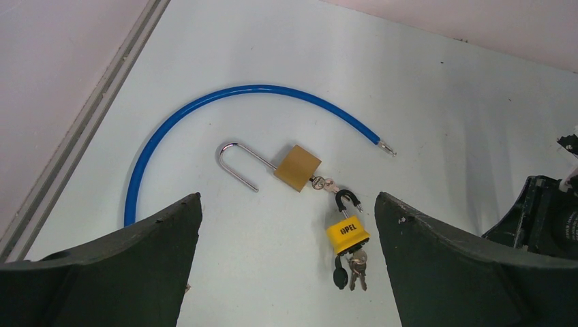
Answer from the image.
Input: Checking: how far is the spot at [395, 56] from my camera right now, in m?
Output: 0.551 m
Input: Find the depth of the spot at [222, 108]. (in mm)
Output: 442 mm
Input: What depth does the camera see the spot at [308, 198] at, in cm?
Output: 40.7 cm
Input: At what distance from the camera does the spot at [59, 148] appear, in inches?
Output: 16.4 in
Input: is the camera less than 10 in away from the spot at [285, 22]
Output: No
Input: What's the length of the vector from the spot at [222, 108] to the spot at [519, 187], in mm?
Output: 492 mm
